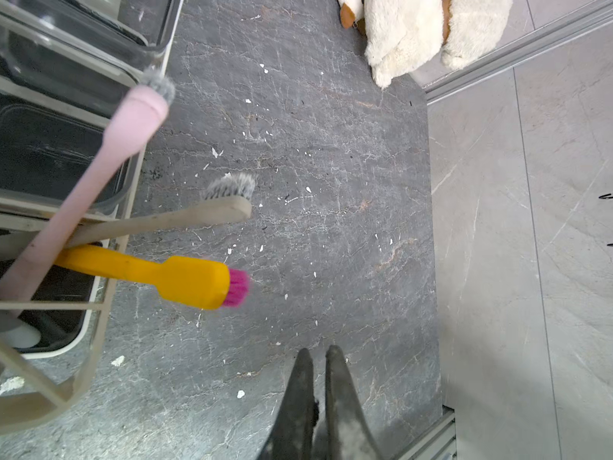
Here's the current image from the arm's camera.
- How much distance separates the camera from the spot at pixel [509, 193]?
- Approx. 52.6 cm
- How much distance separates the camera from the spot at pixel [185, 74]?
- Approx. 25.2 cm
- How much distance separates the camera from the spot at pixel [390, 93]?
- Approx. 51.3 cm
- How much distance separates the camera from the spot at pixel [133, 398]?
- Approx. 20.8 cm
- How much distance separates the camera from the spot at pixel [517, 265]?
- Approx. 50.4 cm
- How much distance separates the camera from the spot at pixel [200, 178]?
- Approx. 25.3 cm
